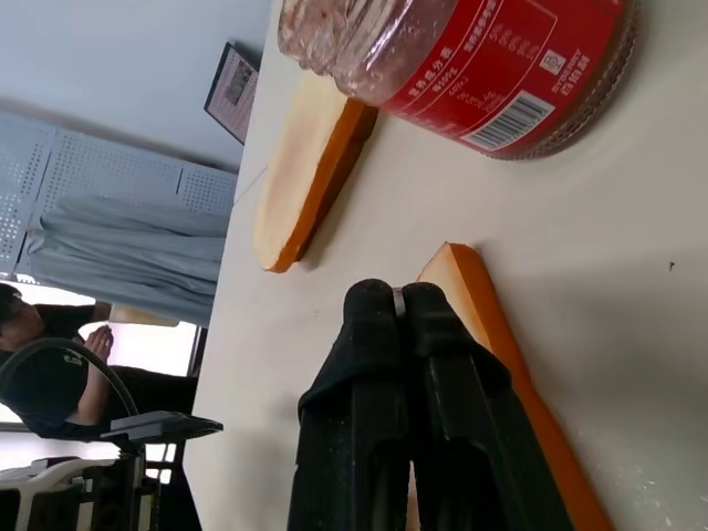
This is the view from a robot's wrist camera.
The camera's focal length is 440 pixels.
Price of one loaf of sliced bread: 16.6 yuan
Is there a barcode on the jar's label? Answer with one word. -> Yes
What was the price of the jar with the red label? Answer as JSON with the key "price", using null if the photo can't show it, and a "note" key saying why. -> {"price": null, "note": "Can't tell; the photo doesn't show what the jar cost."}
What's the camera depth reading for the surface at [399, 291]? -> ~10.0 centimeters
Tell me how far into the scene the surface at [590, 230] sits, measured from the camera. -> ~11.3 centimeters
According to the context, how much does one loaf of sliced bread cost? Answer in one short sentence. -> One loaf of sliced bread costs 16.6 yuan.
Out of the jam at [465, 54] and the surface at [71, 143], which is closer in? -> the jam at [465, 54]
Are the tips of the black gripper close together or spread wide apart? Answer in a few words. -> Close together
